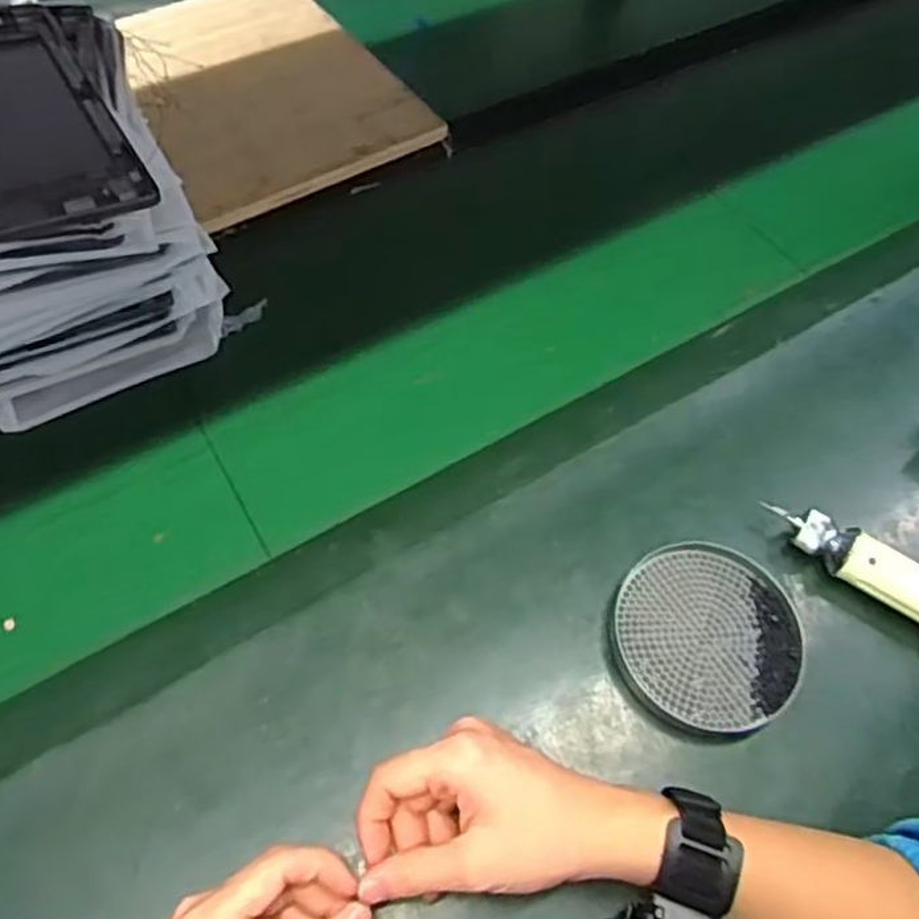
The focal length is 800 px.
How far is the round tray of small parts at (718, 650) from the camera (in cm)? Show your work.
Edges: (607, 638), (803, 638)
Real span ~ 12.2 cm
Span in pixels = 803 - 607 = 196 px
Distance from the camera = focal length * real span / span in pixels = 800 * 12.2 / 196 = 49.8 cm
